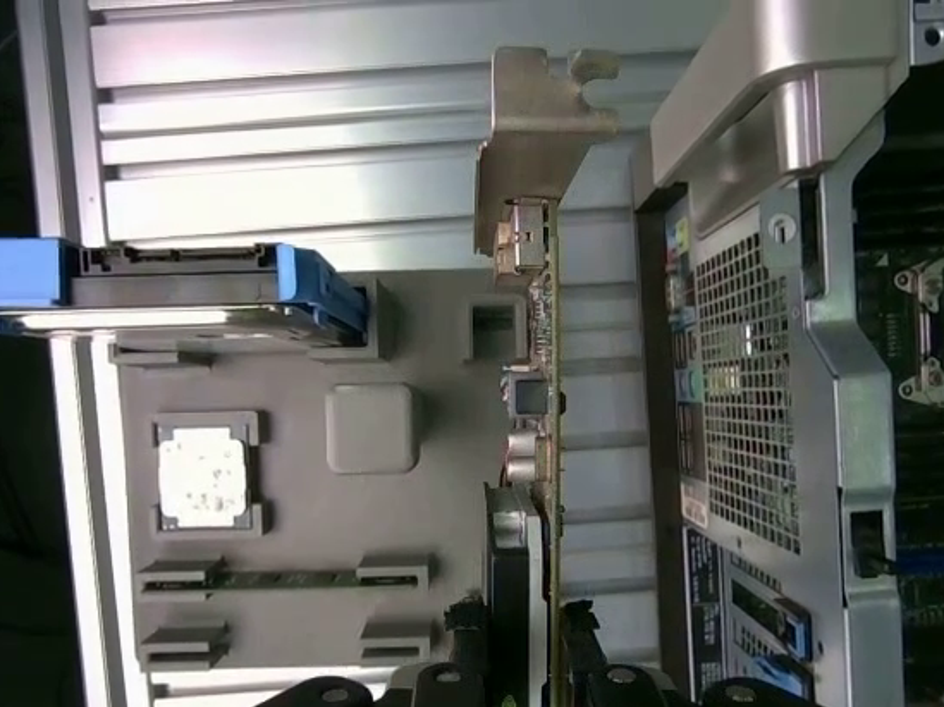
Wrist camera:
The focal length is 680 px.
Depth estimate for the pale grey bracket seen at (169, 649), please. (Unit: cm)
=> 33.6 cm
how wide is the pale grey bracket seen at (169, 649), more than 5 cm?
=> no
